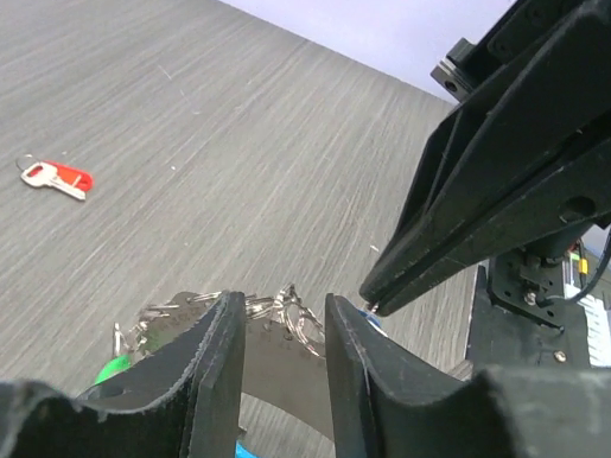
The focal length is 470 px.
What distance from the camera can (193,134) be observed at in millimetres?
457

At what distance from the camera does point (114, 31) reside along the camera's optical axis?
1.817ft

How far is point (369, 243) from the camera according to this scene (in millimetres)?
418

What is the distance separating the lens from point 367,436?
71mm

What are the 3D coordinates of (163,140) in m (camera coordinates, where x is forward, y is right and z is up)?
(0.438, -0.134, 0.083)

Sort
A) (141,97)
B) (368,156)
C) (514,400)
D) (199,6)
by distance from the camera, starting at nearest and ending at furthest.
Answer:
1. (514,400)
2. (141,97)
3. (368,156)
4. (199,6)

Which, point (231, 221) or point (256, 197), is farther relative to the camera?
point (256, 197)

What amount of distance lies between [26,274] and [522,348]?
1.233 ft

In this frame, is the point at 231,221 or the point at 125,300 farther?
the point at 231,221

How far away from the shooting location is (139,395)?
6.8 centimetres

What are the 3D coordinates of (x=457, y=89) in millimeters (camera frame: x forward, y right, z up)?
(186, 60, 55)

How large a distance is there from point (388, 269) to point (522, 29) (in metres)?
0.085

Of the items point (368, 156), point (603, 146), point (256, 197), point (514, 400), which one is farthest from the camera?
point (368, 156)

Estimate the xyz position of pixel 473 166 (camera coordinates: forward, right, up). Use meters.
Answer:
(0.141, 0.050, 0.019)

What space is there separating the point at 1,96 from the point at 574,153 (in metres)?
0.467

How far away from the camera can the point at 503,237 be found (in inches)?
5.74

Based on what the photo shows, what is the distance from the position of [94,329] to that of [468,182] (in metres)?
0.248

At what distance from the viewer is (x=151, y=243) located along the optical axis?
351 mm

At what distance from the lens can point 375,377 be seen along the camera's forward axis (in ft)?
0.258

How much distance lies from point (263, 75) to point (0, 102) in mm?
287

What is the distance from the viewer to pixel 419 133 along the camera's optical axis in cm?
58.2

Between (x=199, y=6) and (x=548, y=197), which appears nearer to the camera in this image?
(x=548, y=197)

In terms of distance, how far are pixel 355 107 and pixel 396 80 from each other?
0.128 m
